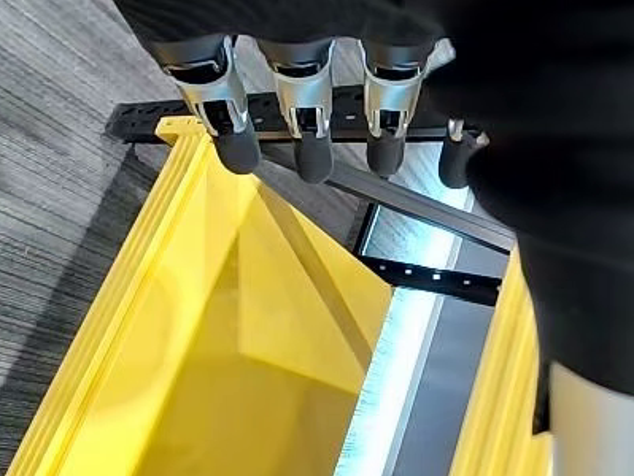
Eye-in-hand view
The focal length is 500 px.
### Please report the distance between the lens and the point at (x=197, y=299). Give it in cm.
46.4 centimeters

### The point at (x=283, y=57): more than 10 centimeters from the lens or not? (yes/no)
Yes

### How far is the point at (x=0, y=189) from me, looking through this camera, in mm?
495 millimeters

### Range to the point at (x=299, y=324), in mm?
587 millimeters

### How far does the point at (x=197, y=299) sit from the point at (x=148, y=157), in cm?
21.7 centimeters

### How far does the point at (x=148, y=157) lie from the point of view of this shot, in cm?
59.8 centimeters

